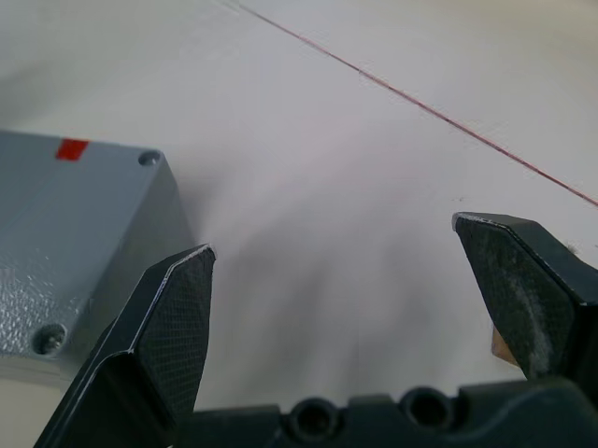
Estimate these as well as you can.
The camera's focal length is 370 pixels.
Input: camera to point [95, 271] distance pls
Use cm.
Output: 9.5 cm
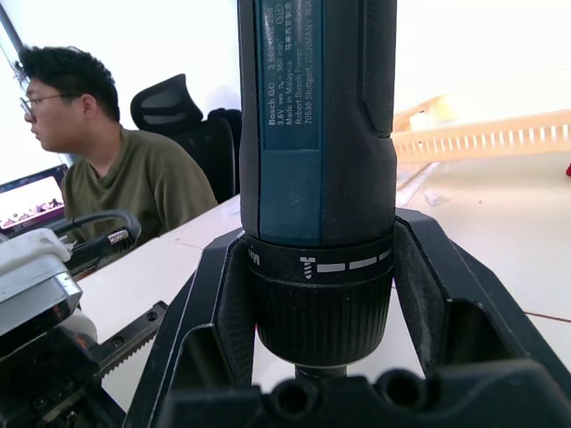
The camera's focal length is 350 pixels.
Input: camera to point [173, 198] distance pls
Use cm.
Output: 91.8 cm
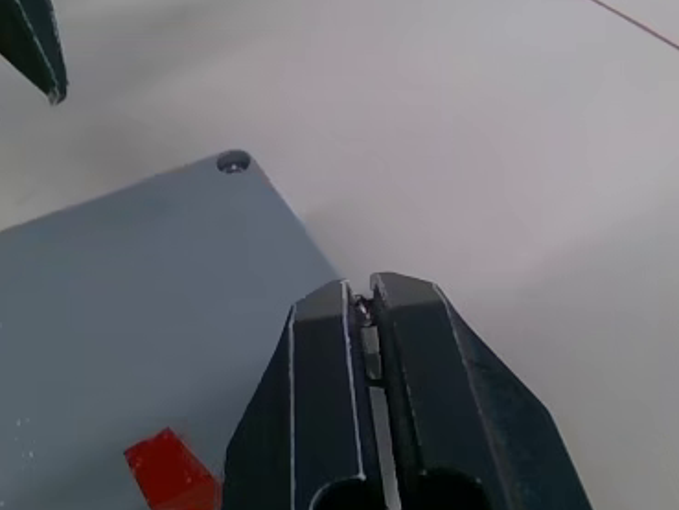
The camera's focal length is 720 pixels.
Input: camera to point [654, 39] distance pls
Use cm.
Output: 29.8 cm
